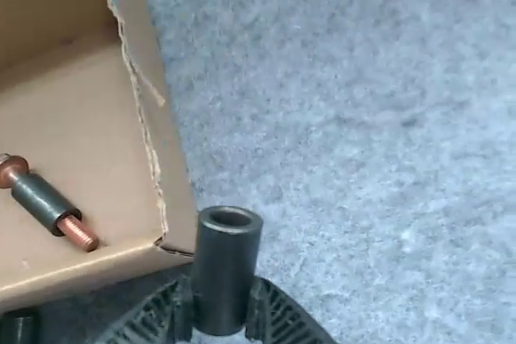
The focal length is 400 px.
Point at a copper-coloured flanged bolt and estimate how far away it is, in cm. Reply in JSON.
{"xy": [35, 195], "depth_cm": 20.5}
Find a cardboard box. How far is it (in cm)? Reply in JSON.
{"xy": [57, 84], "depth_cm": 23.6}
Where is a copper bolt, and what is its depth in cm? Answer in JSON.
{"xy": [7, 168], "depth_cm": 21.3}
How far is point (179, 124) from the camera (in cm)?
21.4
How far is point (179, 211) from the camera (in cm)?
17.1
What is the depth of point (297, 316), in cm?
10.8
